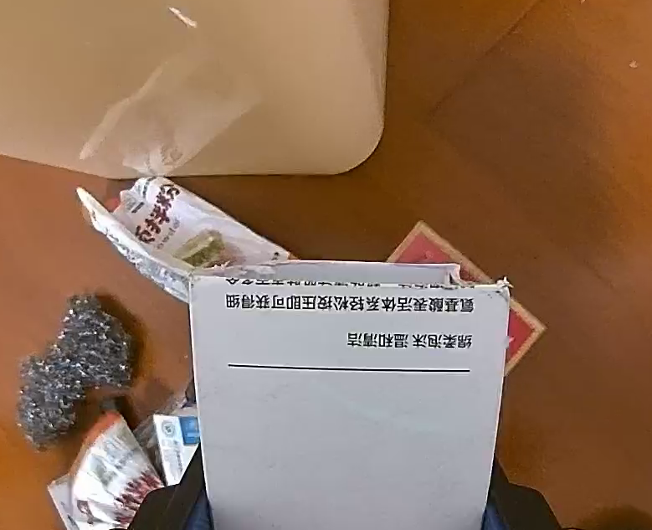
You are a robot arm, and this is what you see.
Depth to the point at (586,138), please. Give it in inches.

approx. 10.8 in

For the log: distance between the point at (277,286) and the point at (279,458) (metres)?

approx. 0.033 m

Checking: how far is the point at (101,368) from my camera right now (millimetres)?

approx. 330 mm

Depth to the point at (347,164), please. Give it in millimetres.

approx. 290 mm

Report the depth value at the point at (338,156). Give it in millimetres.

approx. 276 mm

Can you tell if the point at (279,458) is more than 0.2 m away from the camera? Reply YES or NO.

NO

